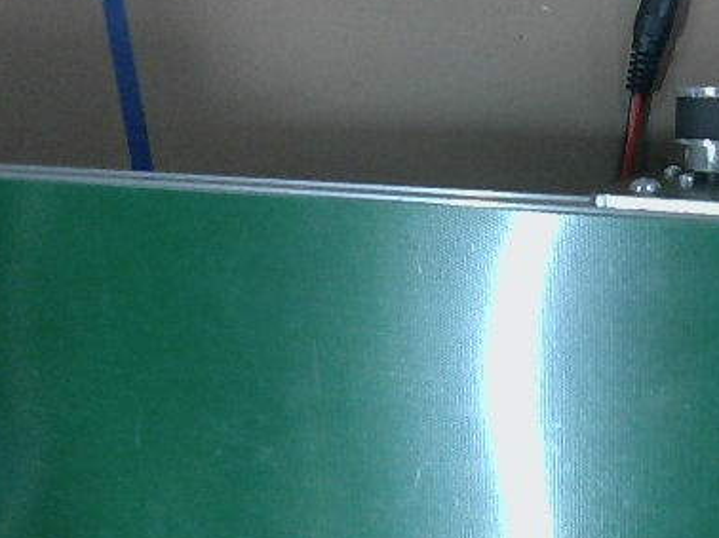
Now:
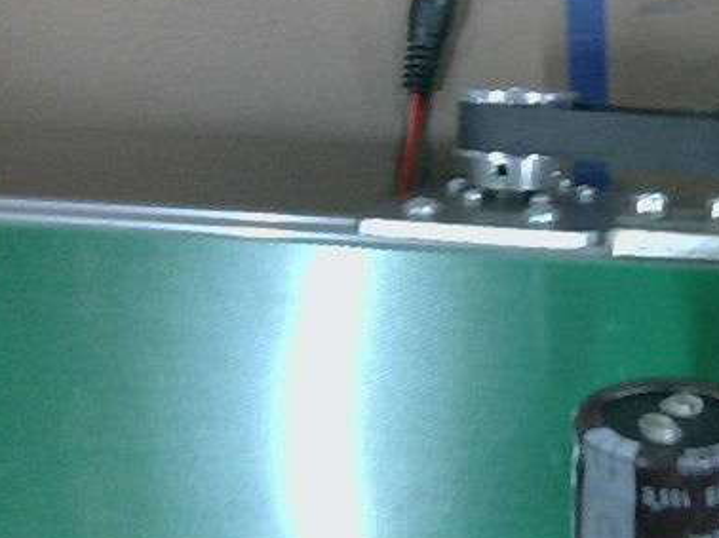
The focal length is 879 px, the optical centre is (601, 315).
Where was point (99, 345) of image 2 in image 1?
[384, 297]
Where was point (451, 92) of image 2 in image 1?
[669, 90]
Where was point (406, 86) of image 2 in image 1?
[629, 88]
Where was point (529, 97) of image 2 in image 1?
out of view
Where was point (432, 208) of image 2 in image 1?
[653, 186]
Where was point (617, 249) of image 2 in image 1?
out of view
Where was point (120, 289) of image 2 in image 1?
[402, 252]
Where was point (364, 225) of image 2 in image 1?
[599, 199]
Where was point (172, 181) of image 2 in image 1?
[431, 173]
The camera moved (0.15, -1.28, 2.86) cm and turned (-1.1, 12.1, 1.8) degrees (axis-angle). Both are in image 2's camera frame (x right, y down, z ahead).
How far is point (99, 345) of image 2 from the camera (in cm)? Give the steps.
Same point in image 1: (384, 297)
Lens distortion: small
With the camera's turn undone = (384, 297) rotated by (1.1, -12.1, -1.8) degrees = (172, 288)
Disparity in x = 172 − 99 = 73 px
Pixels from centre = 172 − 601 = -429 px
Depth = (focal length × move right − pixels from centre × move ahead) ÷ disparity = (879 × 0.15 − (-429) × 2.86) ÷ 73 = (131.85 − (-1226.94)) ÷ 73 = 1358.79 ÷ 73 = 18.6 cm
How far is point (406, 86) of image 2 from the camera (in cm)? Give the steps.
Same point in image 1: (629, 88)
Lens distortion: small
With the camera's turn undone = (629, 88) rotated by (1.1, -12.1, -1.8) degrees = (434, 68)
Disparity in x = 434 − 406 = 28 px
Pixels from centre = 434 − 601 = -167 px
Depth = (focal length × move right − pixels from centre × move ahead) ÷ disparity = (879 × 0.15 − (-167) × 2.86) ÷ 28 = (131.85 − (-477.62)) ÷ 28 = 609.47 ÷ 28 = 21.8 cm
